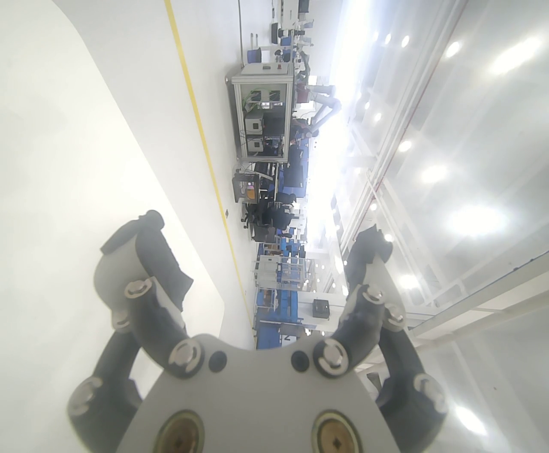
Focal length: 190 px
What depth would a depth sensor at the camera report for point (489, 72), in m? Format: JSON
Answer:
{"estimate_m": 3.29}
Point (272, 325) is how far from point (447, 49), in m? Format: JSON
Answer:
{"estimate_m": 8.10}
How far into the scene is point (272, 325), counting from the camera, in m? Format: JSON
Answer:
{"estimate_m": 6.27}
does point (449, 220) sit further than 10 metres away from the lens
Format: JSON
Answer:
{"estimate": false}
